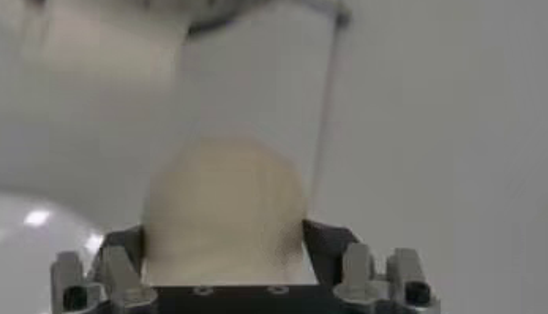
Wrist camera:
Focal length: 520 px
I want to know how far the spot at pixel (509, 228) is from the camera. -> The depth is 48.0 centimetres.
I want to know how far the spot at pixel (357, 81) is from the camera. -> The depth is 59.4 centimetres.
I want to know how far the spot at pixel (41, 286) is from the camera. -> The depth is 44.1 centimetres.
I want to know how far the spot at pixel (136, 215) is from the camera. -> The depth is 49.3 centimetres.
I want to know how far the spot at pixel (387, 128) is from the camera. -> The depth is 55.5 centimetres.
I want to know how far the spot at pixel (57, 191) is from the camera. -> The depth is 45.0 centimetres.
